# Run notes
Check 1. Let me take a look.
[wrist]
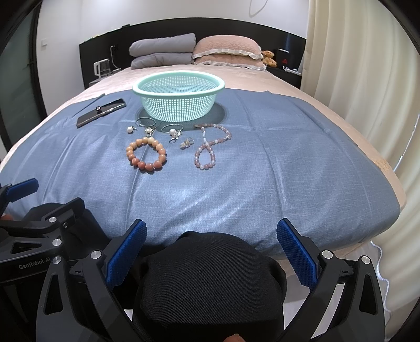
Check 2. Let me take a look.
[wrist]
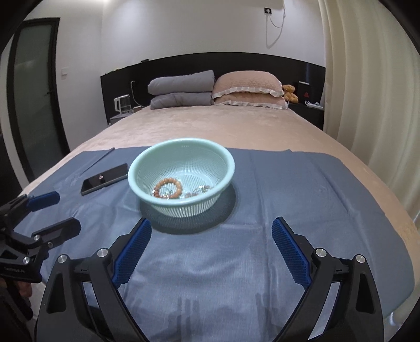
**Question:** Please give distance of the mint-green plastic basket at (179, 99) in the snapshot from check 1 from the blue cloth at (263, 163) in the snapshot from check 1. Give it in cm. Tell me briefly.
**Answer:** approx 17.2 centimetres

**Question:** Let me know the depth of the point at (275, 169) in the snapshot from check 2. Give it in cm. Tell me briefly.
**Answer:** That's 39.6 centimetres.

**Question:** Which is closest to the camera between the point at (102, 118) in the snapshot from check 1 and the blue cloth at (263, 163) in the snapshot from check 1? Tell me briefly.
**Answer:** The blue cloth at (263, 163) in the snapshot from check 1 is closer.

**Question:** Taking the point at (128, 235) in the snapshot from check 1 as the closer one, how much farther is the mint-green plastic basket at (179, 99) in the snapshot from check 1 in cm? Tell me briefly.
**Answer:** Depth difference is 16.4 centimetres.

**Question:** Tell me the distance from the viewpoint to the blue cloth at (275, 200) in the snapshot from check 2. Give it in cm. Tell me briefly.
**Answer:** Looks like 30.4 centimetres.

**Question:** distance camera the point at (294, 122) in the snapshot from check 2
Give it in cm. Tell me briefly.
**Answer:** About 83.7 centimetres from the camera.

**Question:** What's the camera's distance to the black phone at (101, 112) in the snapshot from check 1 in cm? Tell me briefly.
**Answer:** I'd estimate 34.2 centimetres.

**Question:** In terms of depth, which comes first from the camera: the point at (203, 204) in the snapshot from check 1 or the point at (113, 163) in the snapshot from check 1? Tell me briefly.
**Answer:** Looks like the point at (203, 204) in the snapshot from check 1.

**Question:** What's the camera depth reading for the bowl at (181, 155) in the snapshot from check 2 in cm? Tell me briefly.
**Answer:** It's 38.1 centimetres away.

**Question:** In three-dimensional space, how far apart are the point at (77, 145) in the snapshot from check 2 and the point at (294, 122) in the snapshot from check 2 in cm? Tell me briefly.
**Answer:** Straight line: 221.2 centimetres.

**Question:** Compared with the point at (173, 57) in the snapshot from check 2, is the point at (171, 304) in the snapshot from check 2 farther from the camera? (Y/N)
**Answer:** N

